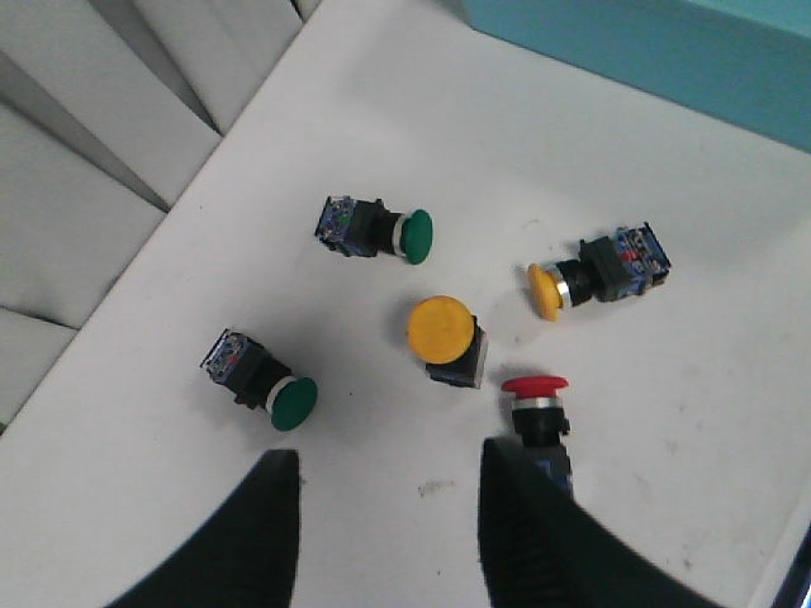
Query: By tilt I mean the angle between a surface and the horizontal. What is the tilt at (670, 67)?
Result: 88 degrees
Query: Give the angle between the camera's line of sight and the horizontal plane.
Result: 67 degrees
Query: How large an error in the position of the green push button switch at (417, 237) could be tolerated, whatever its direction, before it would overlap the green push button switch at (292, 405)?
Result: 10.5 cm
